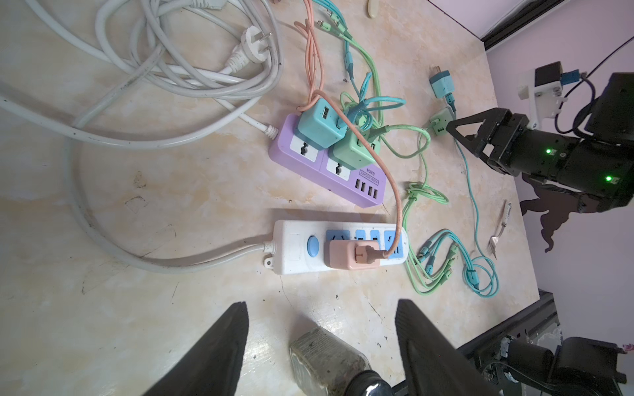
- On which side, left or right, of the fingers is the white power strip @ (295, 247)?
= left
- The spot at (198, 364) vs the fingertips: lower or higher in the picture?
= lower
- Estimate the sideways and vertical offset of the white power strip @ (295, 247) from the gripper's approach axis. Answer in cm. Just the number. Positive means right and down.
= [-2.4, 6.4]
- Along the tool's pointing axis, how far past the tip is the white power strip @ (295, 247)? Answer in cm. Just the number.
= 11.5
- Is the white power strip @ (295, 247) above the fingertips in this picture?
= yes
